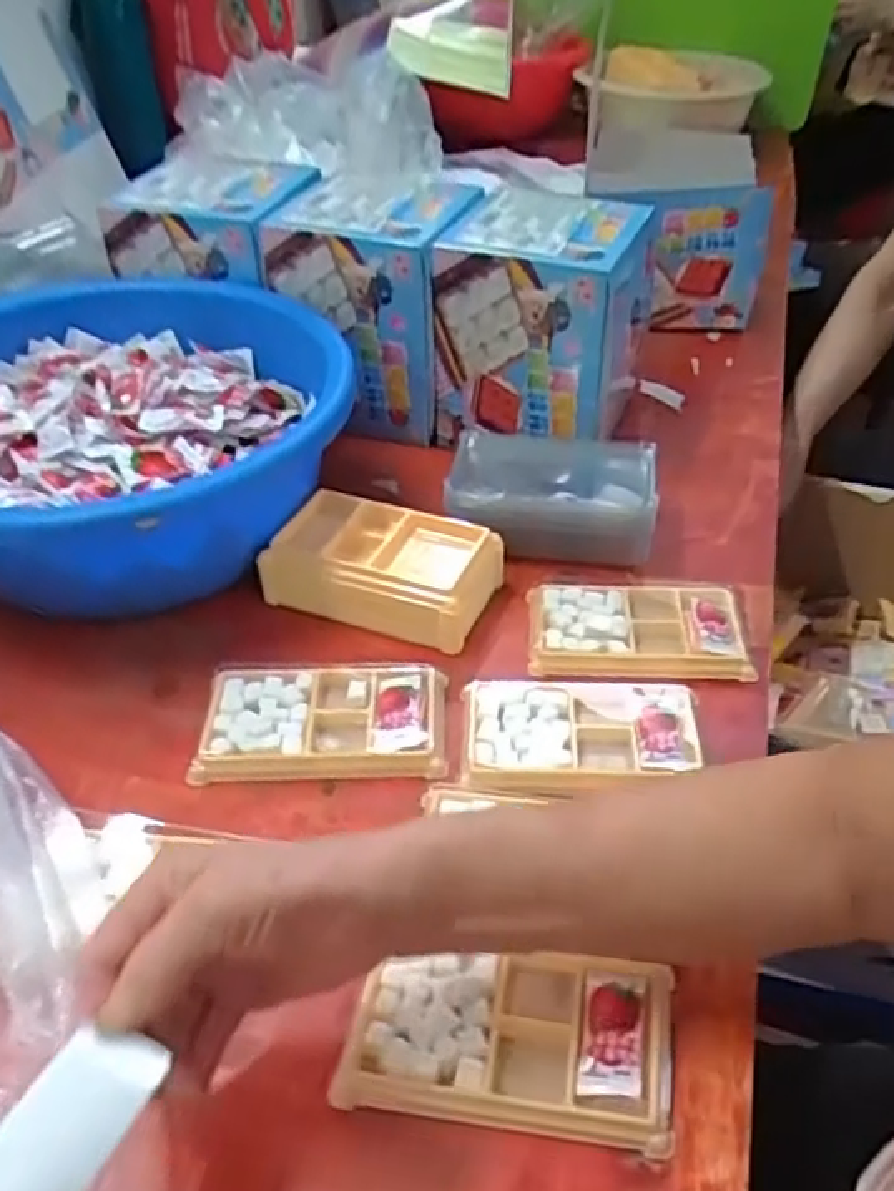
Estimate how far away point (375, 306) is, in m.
0.71
